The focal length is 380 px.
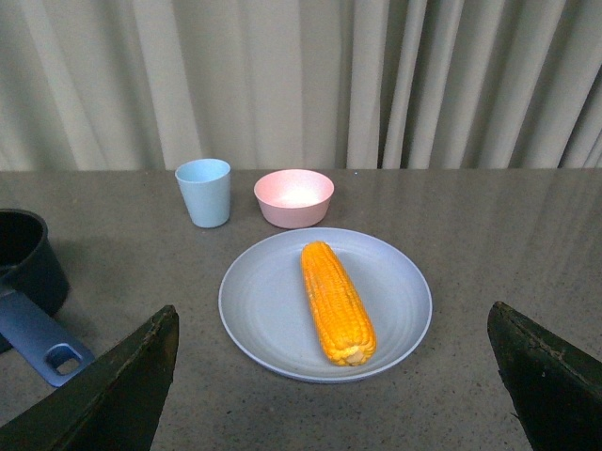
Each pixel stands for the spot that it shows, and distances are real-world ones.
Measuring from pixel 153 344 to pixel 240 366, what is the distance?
0.934ft

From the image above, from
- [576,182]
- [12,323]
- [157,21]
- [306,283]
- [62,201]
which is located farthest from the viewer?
[576,182]

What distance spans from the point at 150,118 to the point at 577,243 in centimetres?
71.0

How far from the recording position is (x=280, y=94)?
0.629 m

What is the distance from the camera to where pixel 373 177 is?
2.235 feet

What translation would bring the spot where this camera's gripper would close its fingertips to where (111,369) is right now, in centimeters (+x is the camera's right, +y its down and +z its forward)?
(-4.5, 0.5, -2.8)

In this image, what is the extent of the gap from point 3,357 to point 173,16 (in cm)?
49.7

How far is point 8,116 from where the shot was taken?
65.3 cm

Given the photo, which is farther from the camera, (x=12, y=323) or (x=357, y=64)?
(x=357, y=64)

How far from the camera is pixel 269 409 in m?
0.313

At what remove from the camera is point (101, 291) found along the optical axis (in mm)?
433

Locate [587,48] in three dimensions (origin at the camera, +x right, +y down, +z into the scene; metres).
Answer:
(0.445, -0.283, 0.578)

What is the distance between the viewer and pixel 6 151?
2.260ft

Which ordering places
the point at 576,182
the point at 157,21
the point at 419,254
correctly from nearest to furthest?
the point at 419,254 < the point at 157,21 < the point at 576,182

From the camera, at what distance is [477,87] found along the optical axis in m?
0.626

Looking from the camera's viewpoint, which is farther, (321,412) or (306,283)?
(306,283)

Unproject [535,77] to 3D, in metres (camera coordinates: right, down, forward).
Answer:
(0.383, -0.249, 0.605)

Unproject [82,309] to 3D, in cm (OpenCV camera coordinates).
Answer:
(-24.1, 8.8, 40.9)

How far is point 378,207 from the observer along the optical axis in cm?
59.0

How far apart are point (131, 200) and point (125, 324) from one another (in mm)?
281

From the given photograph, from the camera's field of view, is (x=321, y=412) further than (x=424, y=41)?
No

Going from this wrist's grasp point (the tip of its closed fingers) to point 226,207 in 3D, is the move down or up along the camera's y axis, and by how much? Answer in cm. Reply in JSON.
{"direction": "up", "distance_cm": 5.5}

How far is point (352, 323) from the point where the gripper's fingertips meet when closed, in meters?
0.243

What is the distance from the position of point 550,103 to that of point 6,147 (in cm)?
98.4

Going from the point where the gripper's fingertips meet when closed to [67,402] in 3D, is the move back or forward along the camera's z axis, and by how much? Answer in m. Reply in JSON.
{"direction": "back", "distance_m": 0.036}

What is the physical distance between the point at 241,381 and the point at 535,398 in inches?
11.50

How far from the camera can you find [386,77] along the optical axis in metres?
0.629
